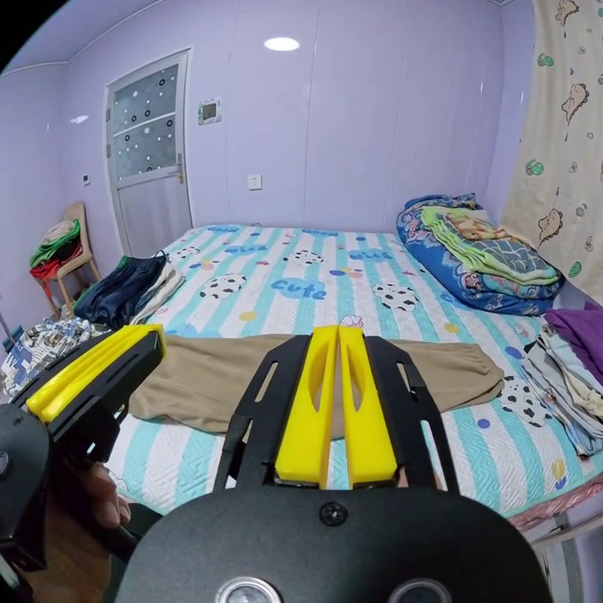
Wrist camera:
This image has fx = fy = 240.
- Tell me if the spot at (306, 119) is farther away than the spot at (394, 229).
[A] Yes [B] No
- [B]
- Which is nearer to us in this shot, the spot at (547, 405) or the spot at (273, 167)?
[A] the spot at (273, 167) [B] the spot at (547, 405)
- [B]
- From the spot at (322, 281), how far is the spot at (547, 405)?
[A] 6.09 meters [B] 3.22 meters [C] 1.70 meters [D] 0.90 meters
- [D]
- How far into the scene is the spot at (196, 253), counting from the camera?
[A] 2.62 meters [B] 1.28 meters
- [B]
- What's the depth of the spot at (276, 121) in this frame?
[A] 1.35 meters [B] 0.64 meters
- [A]
